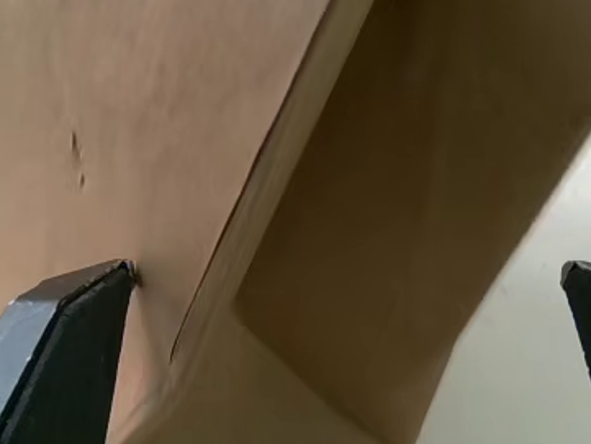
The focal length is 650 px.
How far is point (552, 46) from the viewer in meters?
0.09

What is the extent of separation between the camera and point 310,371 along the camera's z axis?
0.16 meters

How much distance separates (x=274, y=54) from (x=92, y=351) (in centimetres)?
4.3

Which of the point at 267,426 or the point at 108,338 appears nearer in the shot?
the point at 108,338

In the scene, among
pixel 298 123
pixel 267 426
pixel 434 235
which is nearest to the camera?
pixel 298 123

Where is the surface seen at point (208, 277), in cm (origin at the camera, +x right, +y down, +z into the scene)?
(-1.2, 0.8, 9.1)

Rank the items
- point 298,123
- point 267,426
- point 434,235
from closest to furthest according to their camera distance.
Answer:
point 298,123 < point 434,235 < point 267,426

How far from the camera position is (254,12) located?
0.263 ft

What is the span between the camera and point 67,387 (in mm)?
73

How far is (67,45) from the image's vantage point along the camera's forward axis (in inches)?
4.64

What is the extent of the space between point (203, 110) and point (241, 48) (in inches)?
0.41

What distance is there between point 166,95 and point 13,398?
0.05 m

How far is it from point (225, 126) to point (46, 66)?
6.0 centimetres

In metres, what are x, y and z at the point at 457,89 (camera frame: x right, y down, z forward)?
(0.023, -0.019, 0.094)

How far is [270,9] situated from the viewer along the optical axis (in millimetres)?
78

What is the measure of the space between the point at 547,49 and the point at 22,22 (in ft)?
0.35

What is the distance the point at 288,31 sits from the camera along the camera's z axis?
76 millimetres

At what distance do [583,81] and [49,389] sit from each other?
3.08 inches

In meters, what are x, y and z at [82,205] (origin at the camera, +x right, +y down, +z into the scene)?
(-0.038, -0.003, 0.115)

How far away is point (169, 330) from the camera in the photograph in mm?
94

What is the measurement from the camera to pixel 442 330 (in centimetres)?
13.3

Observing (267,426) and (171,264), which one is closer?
(171,264)

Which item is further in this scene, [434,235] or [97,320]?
[434,235]
